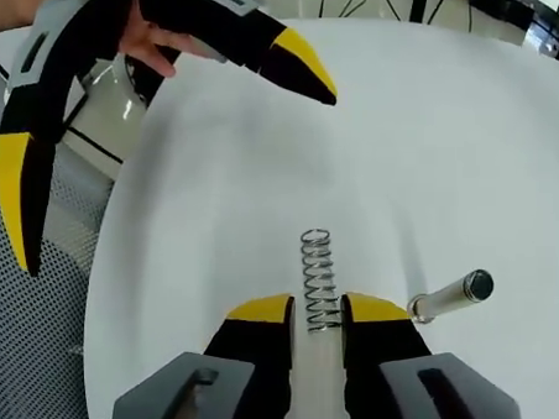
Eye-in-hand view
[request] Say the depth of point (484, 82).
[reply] approximately 0.20 m
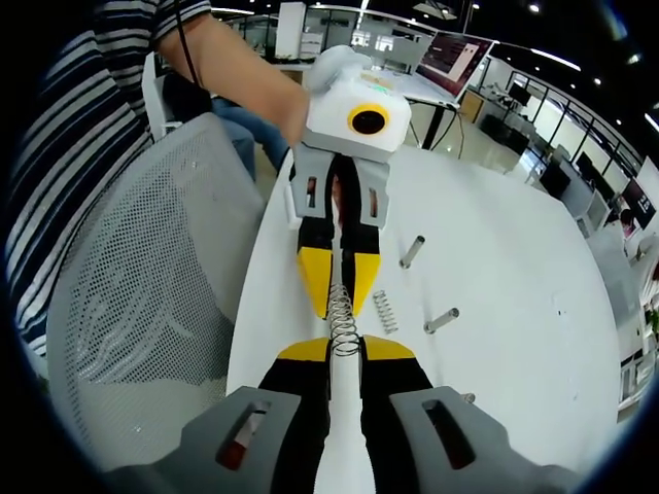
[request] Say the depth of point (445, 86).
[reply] approximately 0.45 m
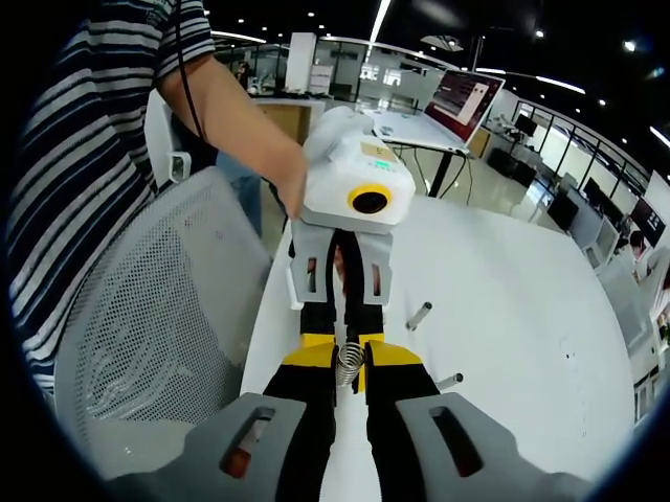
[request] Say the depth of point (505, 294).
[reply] approximately 0.35 m
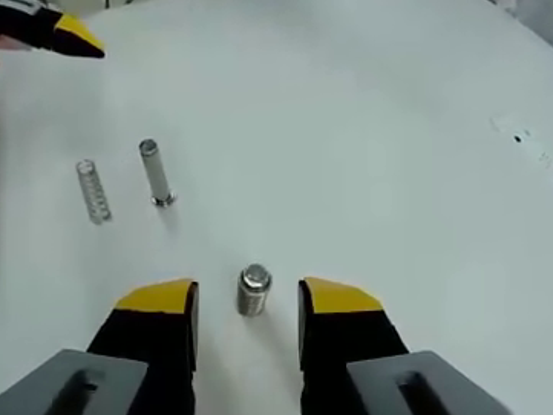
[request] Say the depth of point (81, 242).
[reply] approximately 0.20 m
